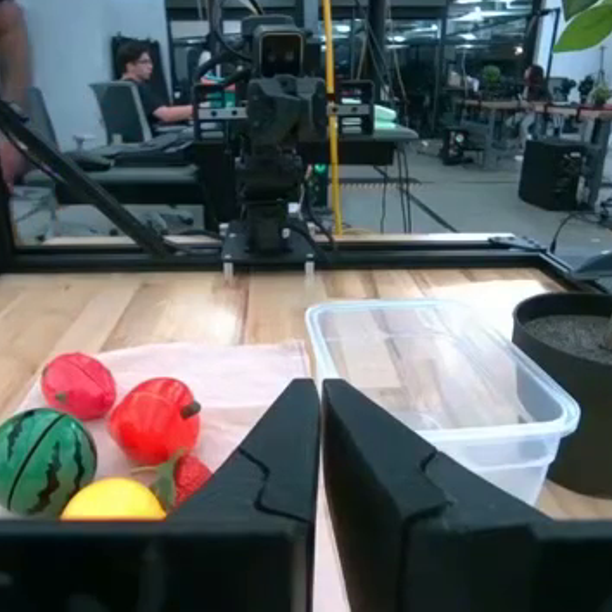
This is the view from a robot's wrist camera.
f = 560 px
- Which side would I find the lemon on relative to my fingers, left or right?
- left
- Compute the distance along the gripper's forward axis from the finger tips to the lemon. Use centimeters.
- 13.6 cm
